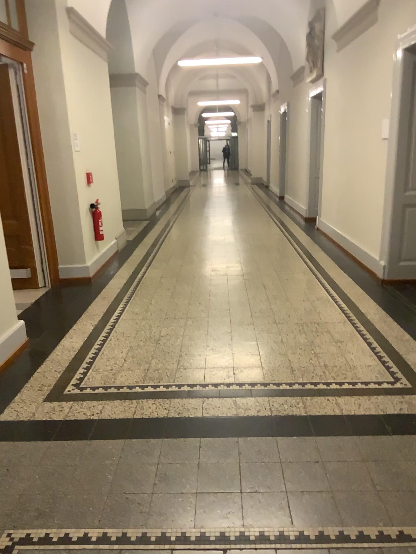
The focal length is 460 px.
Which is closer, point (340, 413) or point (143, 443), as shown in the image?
point (143, 443)

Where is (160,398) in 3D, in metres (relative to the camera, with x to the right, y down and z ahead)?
(-0.29, 0.80, 2.87)

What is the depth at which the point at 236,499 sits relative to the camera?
2008mm

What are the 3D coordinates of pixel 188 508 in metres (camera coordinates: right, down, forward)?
(-0.08, 1.02, 1.97)

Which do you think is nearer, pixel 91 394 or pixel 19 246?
pixel 91 394

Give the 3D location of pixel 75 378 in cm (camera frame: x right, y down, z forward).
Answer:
(-90, 74, 315)

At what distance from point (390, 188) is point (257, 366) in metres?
2.43

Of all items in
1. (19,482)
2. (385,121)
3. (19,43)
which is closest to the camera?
(19,482)

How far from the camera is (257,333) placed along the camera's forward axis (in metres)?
3.81

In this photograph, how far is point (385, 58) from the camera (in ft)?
15.4

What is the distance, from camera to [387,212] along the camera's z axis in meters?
4.58

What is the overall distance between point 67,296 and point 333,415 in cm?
317

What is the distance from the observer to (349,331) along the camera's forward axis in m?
3.80

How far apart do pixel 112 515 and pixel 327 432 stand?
1186 mm

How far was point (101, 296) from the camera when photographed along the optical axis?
4.86 m

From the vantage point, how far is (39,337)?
380 cm

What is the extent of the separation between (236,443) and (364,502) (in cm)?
68

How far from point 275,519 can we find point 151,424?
93 cm

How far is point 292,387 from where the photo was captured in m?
2.94

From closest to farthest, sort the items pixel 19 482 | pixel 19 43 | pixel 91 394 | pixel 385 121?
pixel 19 482
pixel 91 394
pixel 19 43
pixel 385 121

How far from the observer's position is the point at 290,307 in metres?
4.39

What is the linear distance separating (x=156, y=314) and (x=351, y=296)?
6.37 ft

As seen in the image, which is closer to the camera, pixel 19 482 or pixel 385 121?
pixel 19 482
